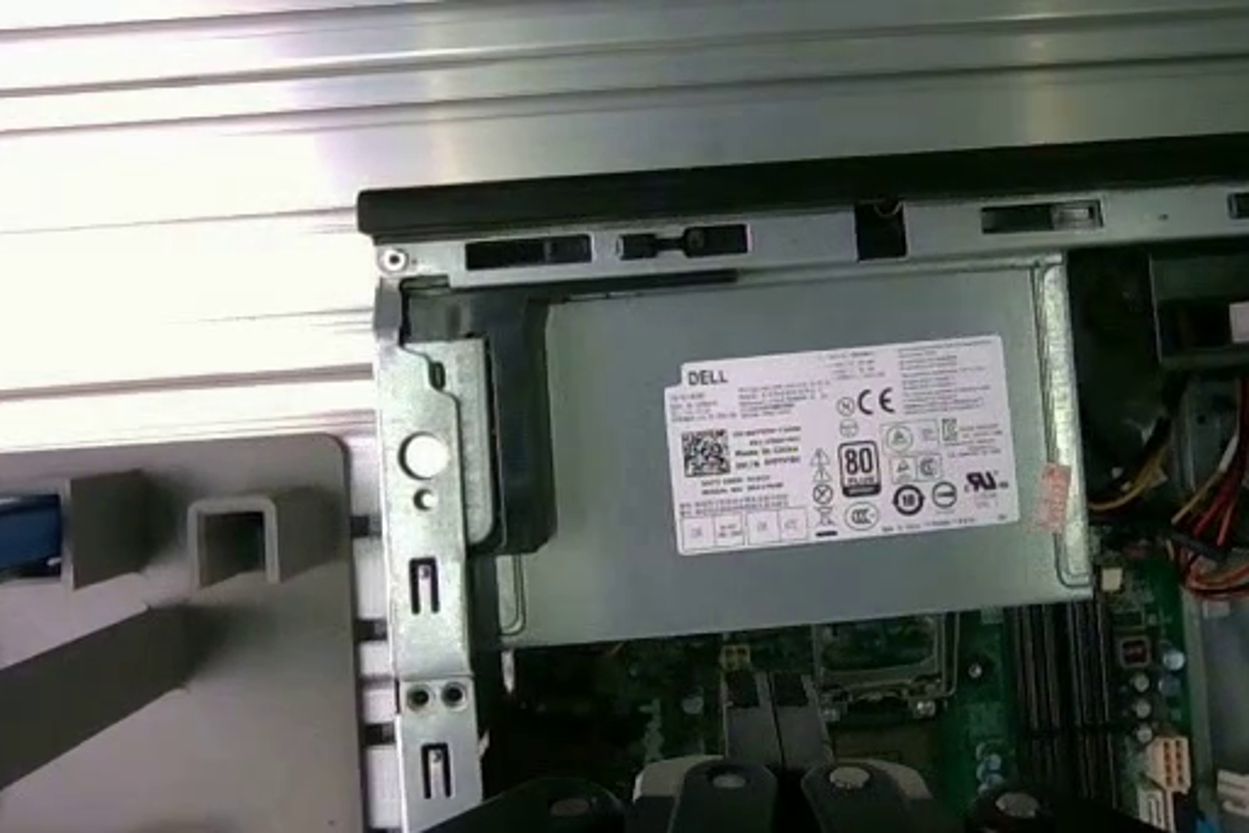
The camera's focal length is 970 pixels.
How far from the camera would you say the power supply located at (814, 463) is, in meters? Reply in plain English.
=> The depth of the power supply located at (814, 463) is 0.216 m.
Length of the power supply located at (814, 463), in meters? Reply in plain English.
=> Tip to tip, the power supply located at (814, 463) measures about 0.118 m.
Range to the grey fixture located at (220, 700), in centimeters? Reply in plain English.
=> The z-distance from the camera to the grey fixture located at (220, 700) is 35.8 cm.
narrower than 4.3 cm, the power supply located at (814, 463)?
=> Nope.
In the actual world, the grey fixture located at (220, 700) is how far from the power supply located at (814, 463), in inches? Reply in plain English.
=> The estimated distance from the power supply located at (814, 463) to the grey fixture located at (220, 700) is 10.7 in.
